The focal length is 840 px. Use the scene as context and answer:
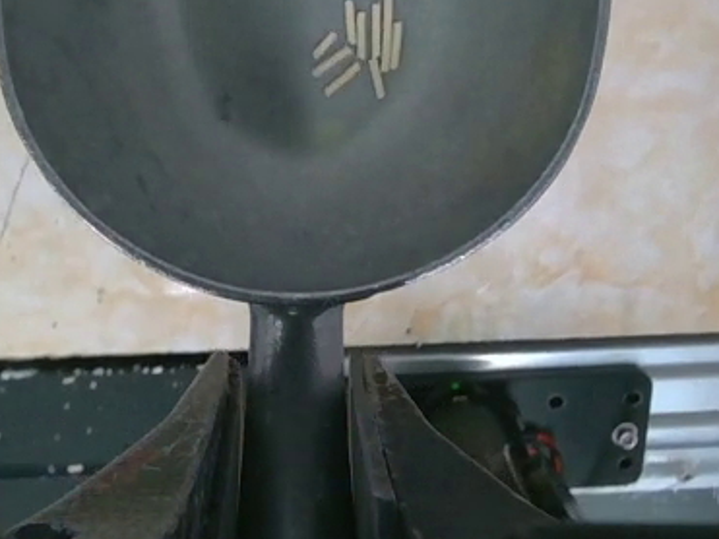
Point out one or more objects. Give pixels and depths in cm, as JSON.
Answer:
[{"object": "scoop", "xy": [285, 33], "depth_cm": 14.5}]

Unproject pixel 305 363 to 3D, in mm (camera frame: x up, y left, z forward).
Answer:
(-14, 8, 124)

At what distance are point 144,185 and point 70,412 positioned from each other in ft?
1.095

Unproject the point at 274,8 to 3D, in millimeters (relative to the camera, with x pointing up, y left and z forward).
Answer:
(45, 15, 144)

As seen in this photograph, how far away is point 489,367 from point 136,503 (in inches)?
14.18

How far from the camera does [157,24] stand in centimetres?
13.6

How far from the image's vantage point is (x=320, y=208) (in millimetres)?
139

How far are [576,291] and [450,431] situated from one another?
96mm

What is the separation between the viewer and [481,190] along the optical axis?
0.427 ft

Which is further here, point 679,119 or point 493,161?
point 679,119

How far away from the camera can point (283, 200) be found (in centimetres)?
13.9

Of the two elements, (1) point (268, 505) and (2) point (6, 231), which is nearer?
(1) point (268, 505)

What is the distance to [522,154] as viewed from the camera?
130 mm

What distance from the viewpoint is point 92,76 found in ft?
0.416

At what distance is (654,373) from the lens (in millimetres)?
443

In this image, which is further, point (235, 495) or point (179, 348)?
point (179, 348)

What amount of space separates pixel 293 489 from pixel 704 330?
1.212 ft

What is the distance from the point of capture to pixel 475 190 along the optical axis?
131mm
